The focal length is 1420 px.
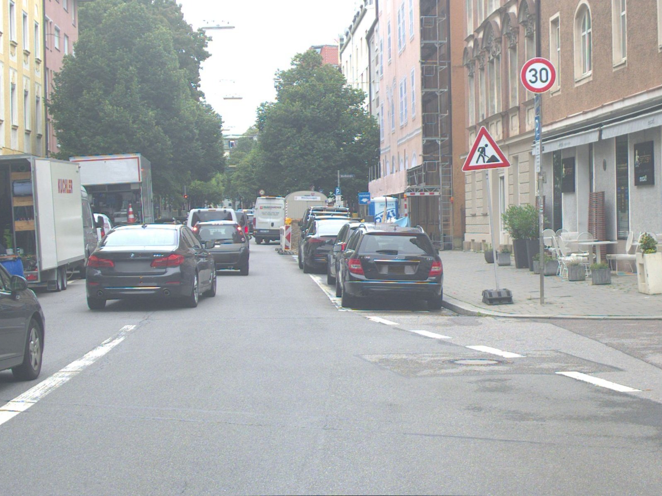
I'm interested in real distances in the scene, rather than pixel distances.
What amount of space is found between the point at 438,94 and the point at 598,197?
82.7ft

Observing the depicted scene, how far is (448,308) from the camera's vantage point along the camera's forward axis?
2479 centimetres

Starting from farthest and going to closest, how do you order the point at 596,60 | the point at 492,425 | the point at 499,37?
the point at 499,37
the point at 596,60
the point at 492,425

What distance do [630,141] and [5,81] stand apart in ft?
112

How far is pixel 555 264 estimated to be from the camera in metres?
33.2

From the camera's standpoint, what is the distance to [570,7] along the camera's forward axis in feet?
127

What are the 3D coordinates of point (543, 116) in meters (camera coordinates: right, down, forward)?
(6.42, -3.93, 42.68)

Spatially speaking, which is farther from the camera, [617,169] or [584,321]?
[617,169]

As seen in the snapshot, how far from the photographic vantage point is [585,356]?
51.1 feet

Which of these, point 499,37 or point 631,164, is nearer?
point 631,164

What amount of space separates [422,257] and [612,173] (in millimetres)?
11692

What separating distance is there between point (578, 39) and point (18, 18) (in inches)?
1297

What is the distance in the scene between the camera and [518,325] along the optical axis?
67.1 feet

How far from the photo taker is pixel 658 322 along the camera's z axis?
20231 mm

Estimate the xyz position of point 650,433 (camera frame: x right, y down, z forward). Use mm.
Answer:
(2316, 1335, 10248)

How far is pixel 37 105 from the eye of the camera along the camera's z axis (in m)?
69.3

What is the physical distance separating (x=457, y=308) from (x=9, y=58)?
40145 millimetres

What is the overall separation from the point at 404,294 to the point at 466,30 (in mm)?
36911

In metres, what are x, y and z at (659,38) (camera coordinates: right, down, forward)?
(6.92, -4.38, 29.73)

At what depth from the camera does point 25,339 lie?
42.5 feet

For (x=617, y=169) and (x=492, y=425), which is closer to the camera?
(x=492, y=425)

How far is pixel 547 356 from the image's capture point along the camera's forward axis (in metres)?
15.6

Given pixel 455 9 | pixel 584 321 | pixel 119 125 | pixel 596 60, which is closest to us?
pixel 584 321
